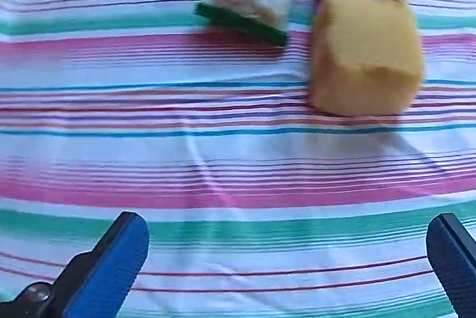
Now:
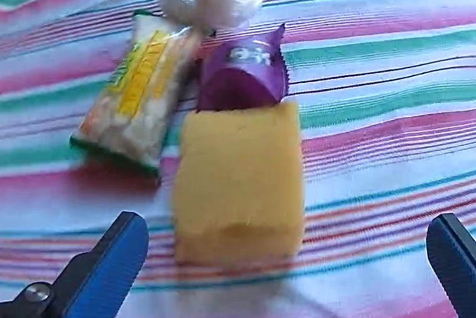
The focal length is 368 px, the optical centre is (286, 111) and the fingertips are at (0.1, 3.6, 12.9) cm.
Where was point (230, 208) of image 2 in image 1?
[374, 57]
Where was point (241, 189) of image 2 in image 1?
[380, 45]
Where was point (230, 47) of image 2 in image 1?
out of view
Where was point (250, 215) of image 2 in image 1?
[391, 63]
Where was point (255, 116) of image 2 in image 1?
[381, 2]
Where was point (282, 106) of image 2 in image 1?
[398, 0]
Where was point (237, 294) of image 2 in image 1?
[356, 140]
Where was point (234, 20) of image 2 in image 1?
out of view
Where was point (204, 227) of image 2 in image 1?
[359, 65]
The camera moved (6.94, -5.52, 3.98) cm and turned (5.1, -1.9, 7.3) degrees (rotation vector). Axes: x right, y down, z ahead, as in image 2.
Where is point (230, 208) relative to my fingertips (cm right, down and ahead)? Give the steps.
Match in image 1: (374, 57)
Lens distortion: small
With the camera's turn undone = (374, 57) rotated by (-5.1, 1.9, -7.3) degrees = (380, 78)
Disparity in x = 380 - 230 = 150 px
Pixels from centre = 380 - 286 = 94 px
Depth = (focal length * move right - pixels from centre * move ahead) / disparity = (368 * 6.94 - 94 * 3.98) / 150 = (2553.92 - 374.12) / 150 = 2179.8 / 150 = 14.5 cm
Right of the camera ~ -2.3 cm
Down from the camera ~ 4.0 cm
Offset = (right, down, depth) - fingertips = (-2.3, 4.0, 14.5) - (0.1, 3.6, 12.9) = (-2.4, 0.4, 1.6) cm
If I closed now, would that point be between the fingertips? maybe
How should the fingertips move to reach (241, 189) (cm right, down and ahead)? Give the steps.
Match in image 1: (380, 45)
Lens distortion: small
With the camera's turn undone = (380, 45) rotated by (-5.1, 1.9, -7.3) degrees = (385, 66)
Disparity in x = 385 - 241 = 144 px
Pixels from centre = 385 - 286 = 99 px
Depth = (focal length * move right - pixels from centre * move ahead) / disparity = (368 * 6.94 - 99 * 3.98) / 144 = (2553.92 - 394.02) / 144 = 2159.9 / 144 = 15.0 cm
Right of the camera = (x - centre x) * depth / focal length = (241 - 286) * 15.0 / 368 = -1.8 cm
Down from the camera = (y - centre y) * depth / focal length = (189 - 111) * 15.0 / 368 = 3.2 cm
Offset = (right, down, depth) - fingertips = (-1.8, 3.2, 15.0) - (0.1, 3.6, 12.9) = (-1.9, -0.4, 2.1) cm
If I closed now, would that point be between the fingertips? no
